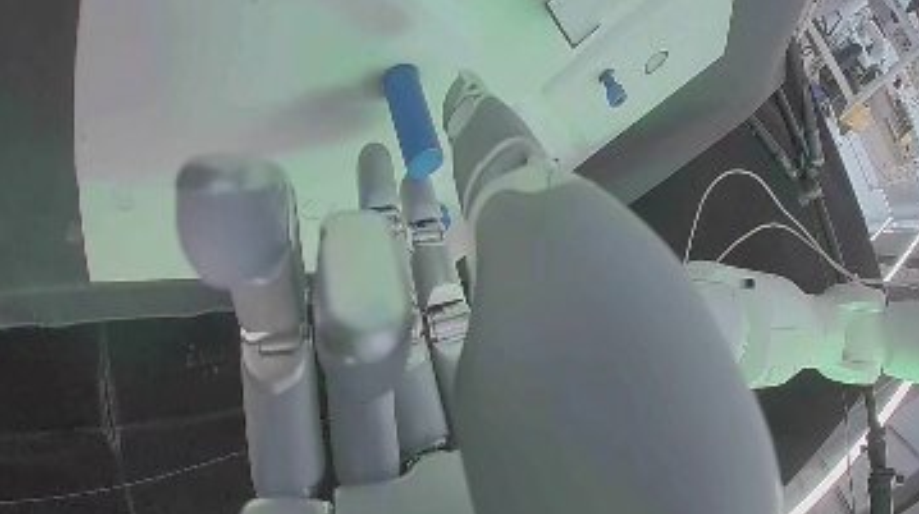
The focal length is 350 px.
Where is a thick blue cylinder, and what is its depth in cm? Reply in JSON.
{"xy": [410, 118], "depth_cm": 13.0}
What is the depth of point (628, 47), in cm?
21.4
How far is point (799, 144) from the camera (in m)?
0.594
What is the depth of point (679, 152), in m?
0.552
